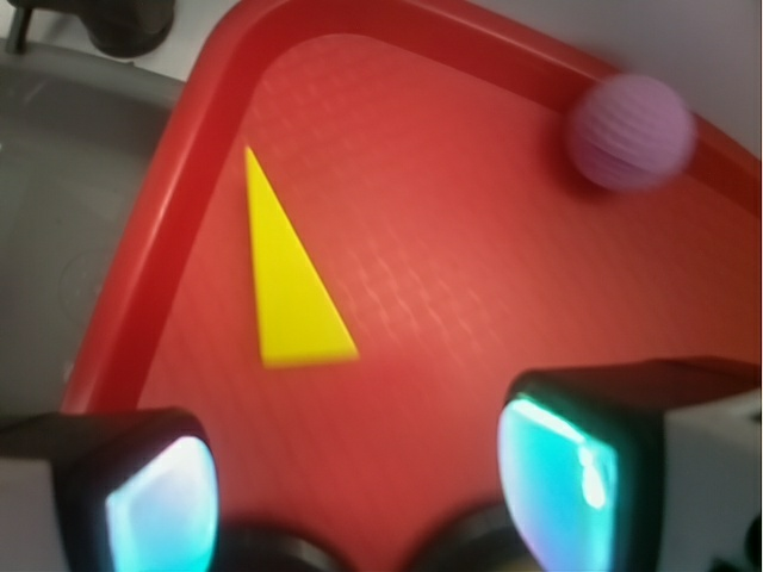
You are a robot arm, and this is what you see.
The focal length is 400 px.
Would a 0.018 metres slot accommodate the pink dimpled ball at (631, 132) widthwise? no
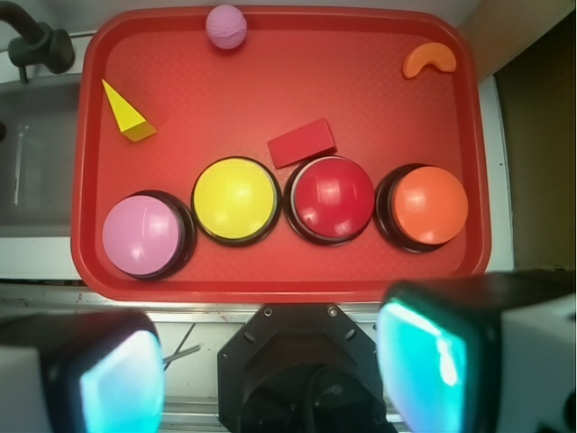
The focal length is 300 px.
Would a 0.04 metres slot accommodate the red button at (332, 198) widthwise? no
